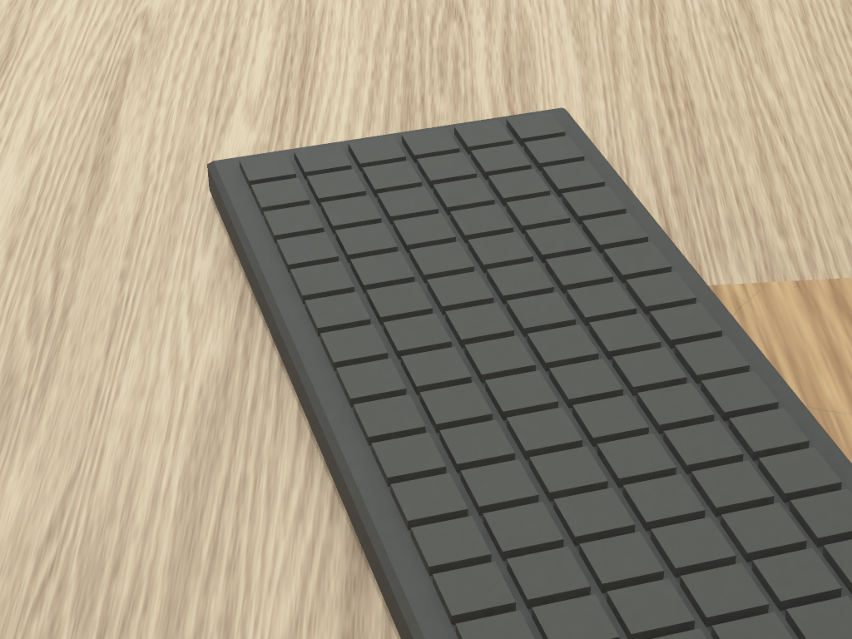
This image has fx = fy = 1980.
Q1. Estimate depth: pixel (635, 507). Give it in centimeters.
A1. 50.3

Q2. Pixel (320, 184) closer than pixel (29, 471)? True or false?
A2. false

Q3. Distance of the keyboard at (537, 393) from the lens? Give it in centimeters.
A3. 54.5

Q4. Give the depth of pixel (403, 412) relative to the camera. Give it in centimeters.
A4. 53.9

